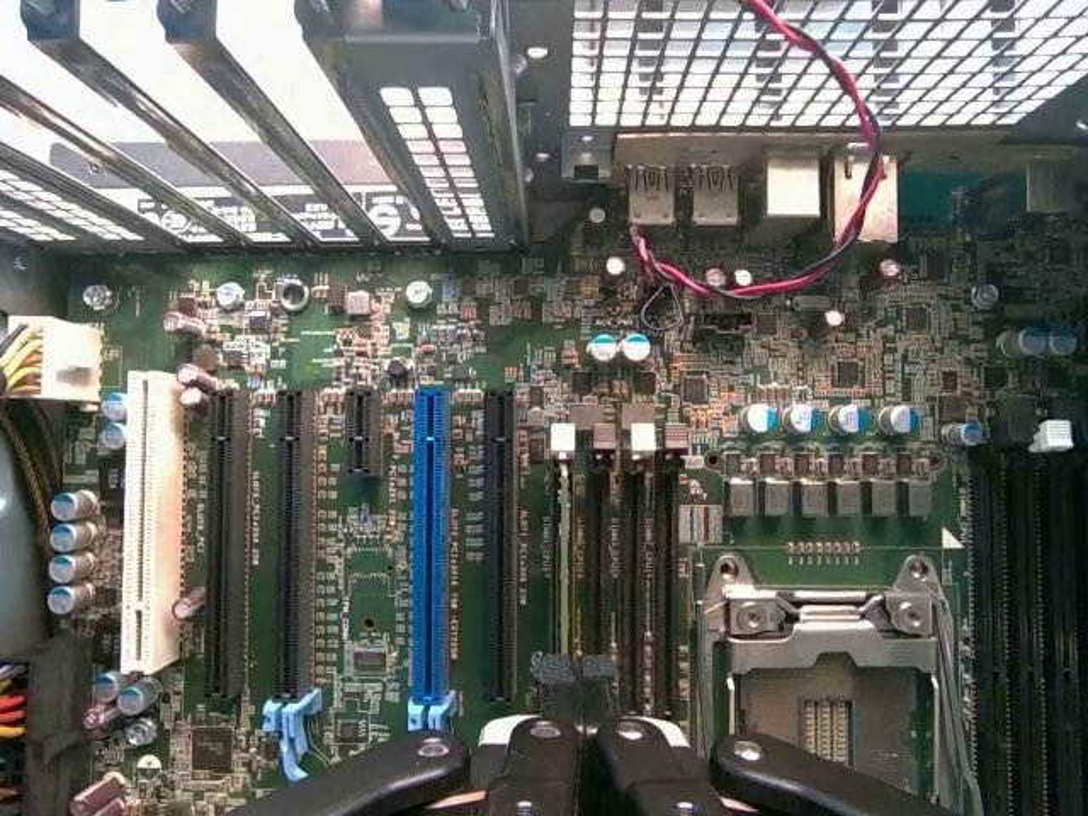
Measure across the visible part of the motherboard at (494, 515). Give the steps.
Actual span ~ 26.4 cm
Endpoints: (100, 517), (972, 513)
Span in pixels = sqrt((972 - 100)**2 + (517 - 513)**2) = 872 px
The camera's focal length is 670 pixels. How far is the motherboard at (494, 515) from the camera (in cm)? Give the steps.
Distance from the camera = focal length * actual span / span in pixels = 670 * 26.4 / 872 = 20.3 cm
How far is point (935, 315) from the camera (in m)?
0.202
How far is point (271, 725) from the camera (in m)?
0.185
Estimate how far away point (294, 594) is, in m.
0.196
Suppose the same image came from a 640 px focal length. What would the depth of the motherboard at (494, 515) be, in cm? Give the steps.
Distance from the camera = focal length * actual span / span in pixels = 640 * 26.4 / 872 = 19.4 cm
